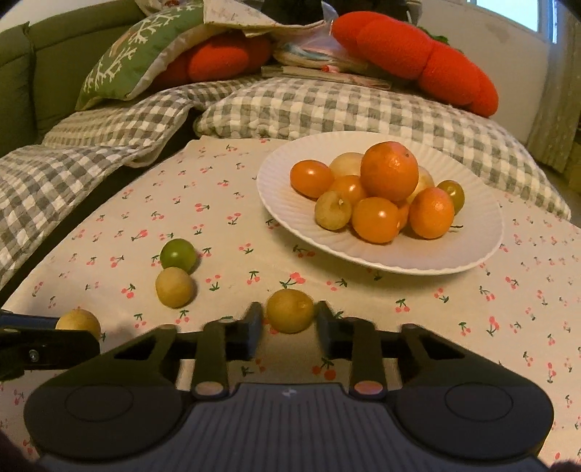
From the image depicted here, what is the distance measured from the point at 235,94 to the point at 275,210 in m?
0.289

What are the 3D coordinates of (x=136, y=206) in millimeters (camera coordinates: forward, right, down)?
(264, -168, -45)

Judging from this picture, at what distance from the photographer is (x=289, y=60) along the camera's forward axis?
503mm

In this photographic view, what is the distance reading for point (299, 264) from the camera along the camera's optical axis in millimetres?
199

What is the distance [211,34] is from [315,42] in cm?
23.0

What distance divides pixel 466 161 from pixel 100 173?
458mm

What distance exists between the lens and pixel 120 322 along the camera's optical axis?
16.0 cm

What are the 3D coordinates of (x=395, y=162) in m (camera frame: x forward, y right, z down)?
(0.161, 0.070, -0.055)

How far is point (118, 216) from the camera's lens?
0.252 m

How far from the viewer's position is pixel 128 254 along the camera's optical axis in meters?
0.210

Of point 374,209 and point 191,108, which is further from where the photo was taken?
point 191,108

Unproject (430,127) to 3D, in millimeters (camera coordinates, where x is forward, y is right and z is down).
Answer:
(300, 189, -158)

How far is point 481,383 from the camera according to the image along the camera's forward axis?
49 mm

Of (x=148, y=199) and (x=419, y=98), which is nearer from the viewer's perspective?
(x=148, y=199)

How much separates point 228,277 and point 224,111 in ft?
0.917

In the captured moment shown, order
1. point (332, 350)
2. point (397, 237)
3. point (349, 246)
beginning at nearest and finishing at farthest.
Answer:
point (332, 350) → point (349, 246) → point (397, 237)

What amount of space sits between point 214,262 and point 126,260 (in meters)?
0.083

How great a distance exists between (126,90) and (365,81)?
16.64 inches

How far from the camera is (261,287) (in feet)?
0.606

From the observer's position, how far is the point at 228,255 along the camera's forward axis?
20.8 centimetres

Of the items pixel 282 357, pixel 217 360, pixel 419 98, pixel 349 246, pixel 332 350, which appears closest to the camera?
pixel 217 360

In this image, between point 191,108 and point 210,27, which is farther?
point 210,27
